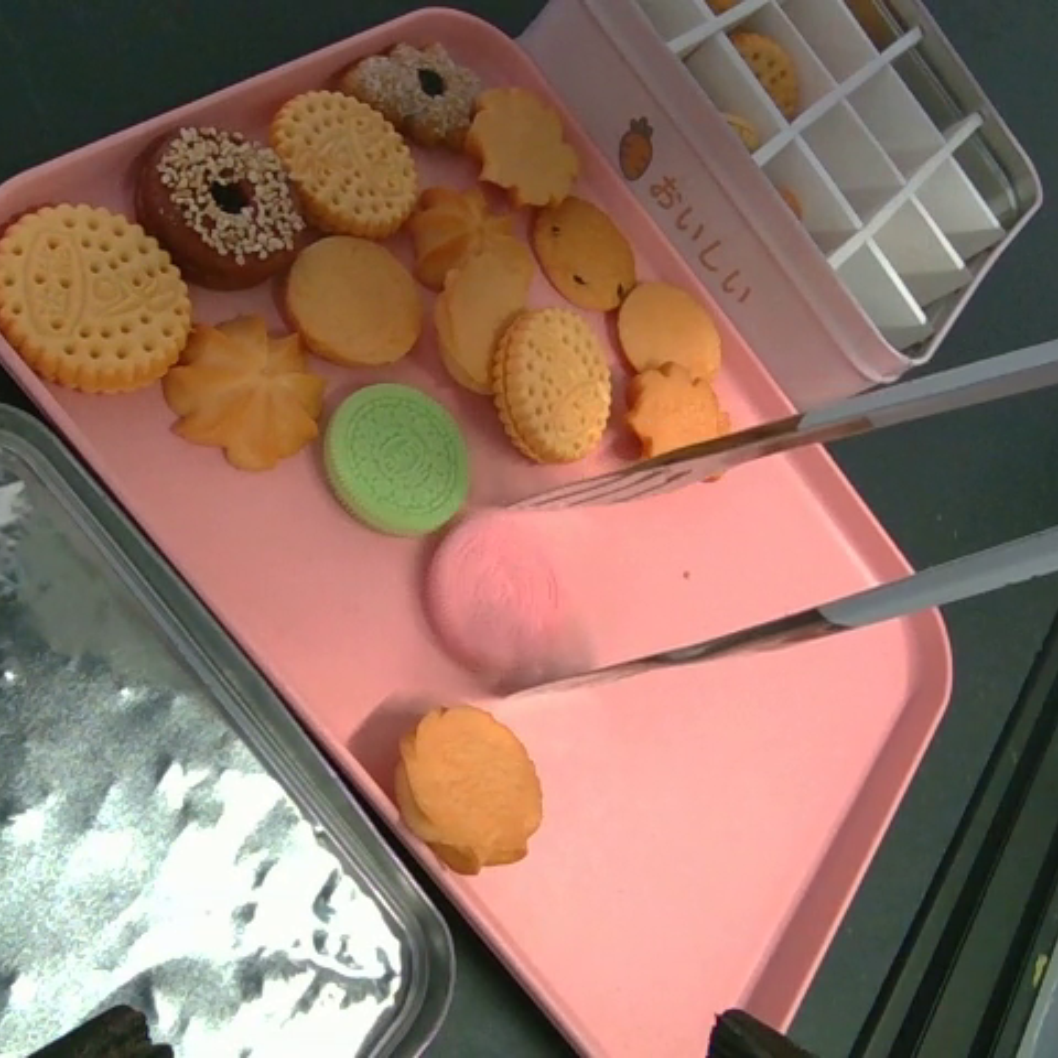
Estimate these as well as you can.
What gripper opening do I need for the orange flower cookie located at [245, 391]?
A. 6.0 cm
B. 3.8 cm
B. 3.8 cm
How far is the pink tray located at [724, 765] from the pink cookie located at [510, 629]?
A. 8.6 cm
B. 5.4 cm
A. 8.6 cm
Where along the depth axis is the pink tray, counting from the camera?
A. 16.8 cm
B. 29.8 cm
C. 9.5 cm
B. 29.8 cm
